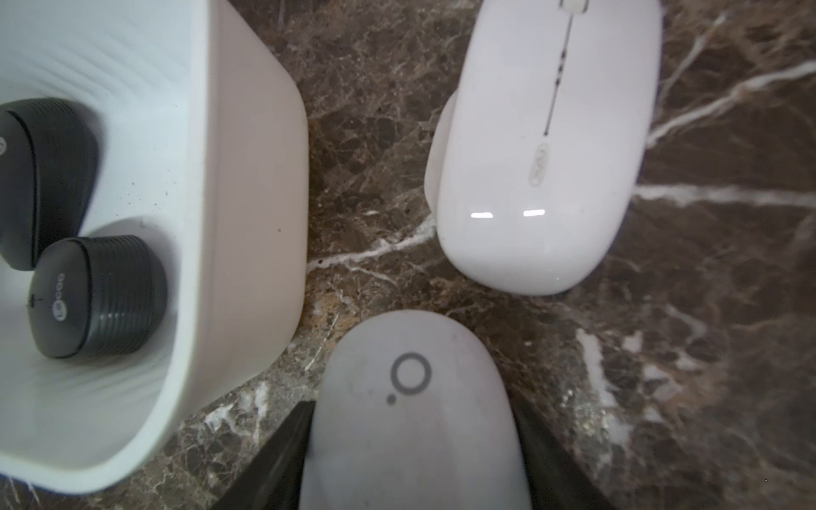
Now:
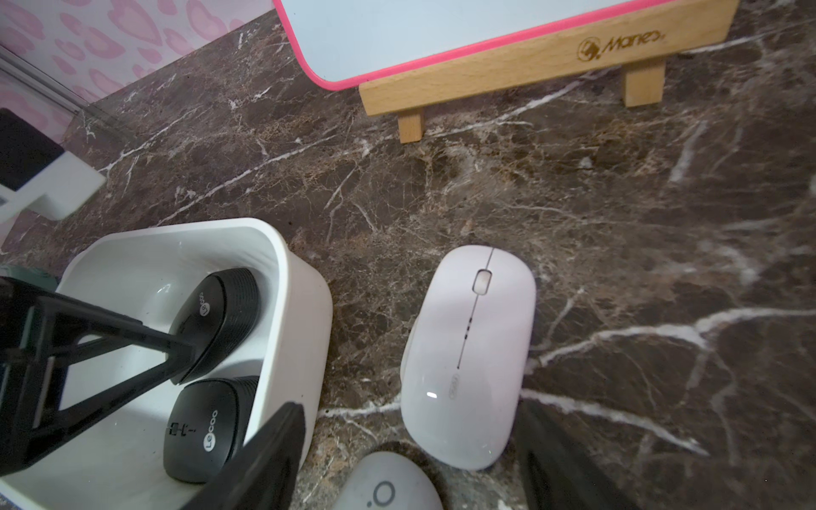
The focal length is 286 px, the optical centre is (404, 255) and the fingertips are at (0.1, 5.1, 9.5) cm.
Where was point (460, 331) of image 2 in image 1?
[547, 75]
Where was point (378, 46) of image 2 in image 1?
out of view
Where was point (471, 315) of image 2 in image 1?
[563, 47]
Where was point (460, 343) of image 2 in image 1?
[548, 94]
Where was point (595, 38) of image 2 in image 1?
out of view
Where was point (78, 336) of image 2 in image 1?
out of view
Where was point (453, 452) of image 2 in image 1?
[527, 269]
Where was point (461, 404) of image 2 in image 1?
[550, 190]
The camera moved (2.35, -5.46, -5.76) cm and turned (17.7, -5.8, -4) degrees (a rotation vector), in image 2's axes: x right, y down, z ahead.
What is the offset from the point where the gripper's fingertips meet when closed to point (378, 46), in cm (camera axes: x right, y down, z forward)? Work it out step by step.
Match in image 1: out of view, so can't triangulate
Depth: about 19.2 cm
Right of the camera: about -1.8 cm
Down from the camera: about -13.1 cm
From the fingertips = (right, down, depth) - fingertips = (-1.8, -13.1, 19.2) - (0.1, 5.1, 9.5) = (-1.9, -18.2, 9.7) cm
Would closing now pinch that exact spot? no
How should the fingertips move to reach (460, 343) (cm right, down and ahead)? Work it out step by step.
Match in image 1: (548, 94)
Lens distortion: small, but non-square pixels can throw off triangulation
Depth: about 14.4 cm
Right of the camera: about 2.8 cm
Down from the camera: about 4.1 cm
From the fingertips = (right, down, depth) - fingertips = (2.8, 4.1, 14.4) - (0.1, 5.1, 9.5) = (2.7, -1.0, 4.9) cm
Would closing now pinch that exact spot? no
